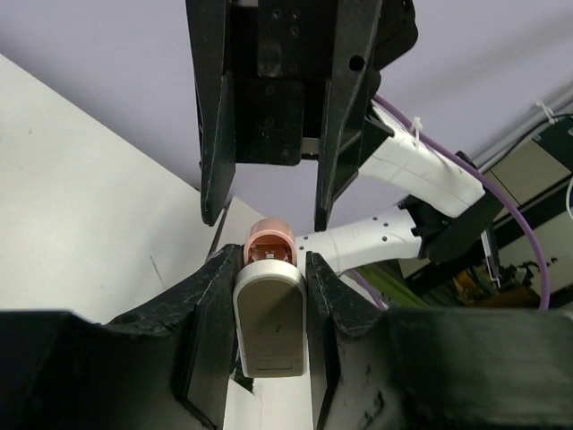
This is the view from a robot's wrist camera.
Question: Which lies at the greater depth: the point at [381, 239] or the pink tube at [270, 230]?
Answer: the point at [381, 239]

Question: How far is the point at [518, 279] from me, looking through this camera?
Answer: roughly 4394 mm

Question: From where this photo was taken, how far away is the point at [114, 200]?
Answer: roughly 556 mm

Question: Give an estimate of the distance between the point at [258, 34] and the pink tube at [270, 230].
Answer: roughly 107 mm

